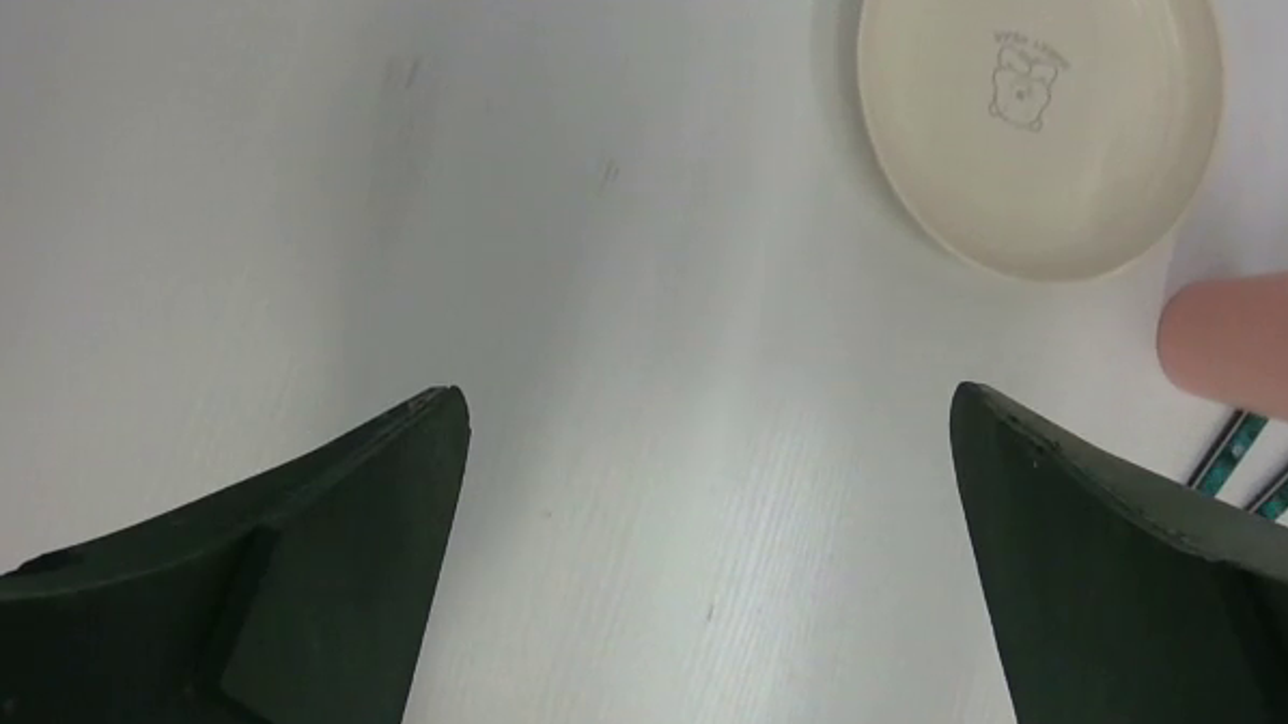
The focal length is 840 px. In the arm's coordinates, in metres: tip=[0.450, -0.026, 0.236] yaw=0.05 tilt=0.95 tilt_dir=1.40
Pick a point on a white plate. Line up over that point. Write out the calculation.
White plate: pixel (1041, 70)
Spot straight below the gripper: (564, 364)
Offset right in the image ~ 0.230 m
Offset up in the image ~ 0.142 m
Image right, in the arm's axes = (cos(yaw), sin(yaw)) = (cos(0.05), sin(0.05)) = (0.999, 0.050)
Image up, in the arm's axes = (-sin(yaw), cos(yaw)) = (-0.050, 0.999)
Move = offset right * image right + offset up * image up = 0.230 * (0.999, 0.050) + 0.142 * (-0.050, 0.999) = (0.223, 0.153) m
Goal = tip + move = (0.450, -0.026) + (0.223, 0.153) = (0.673, 0.127) m
Length of the move = sqrt(0.223**2 + 0.153**2) = 0.270 m
Lined up already (within 0.02 m)? 0.270 >= 0.02, so no
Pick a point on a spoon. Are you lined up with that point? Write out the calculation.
Spoon: pixel (1241, 429)
Spot straight below the gripper: (564, 364)
Offset right in the image ~ 0.352 m
Offset up in the image ~ -0.040 m
Image right, in the arm's axes = (cos(yaw), sin(yaw)) = (cos(0.05), sin(0.05)) = (0.999, 0.050)
Image up, in the arm's axes = (-sin(yaw), cos(yaw)) = (-0.050, 0.999)
Move = offset right * image right + offset up * image up = 0.352 * (0.999, 0.050) + (-0.040) * (-0.050, 0.999) = (0.354, -0.022) m
Goal = tip + move = (0.450, -0.026) + (0.354, -0.022) = (0.804, -0.048) m
Length of the move = sqrt(0.354**2 + (-0.022)**2) = 0.355 m
Lined up (within 0.02 m)? 0.355 >= 0.02, so no
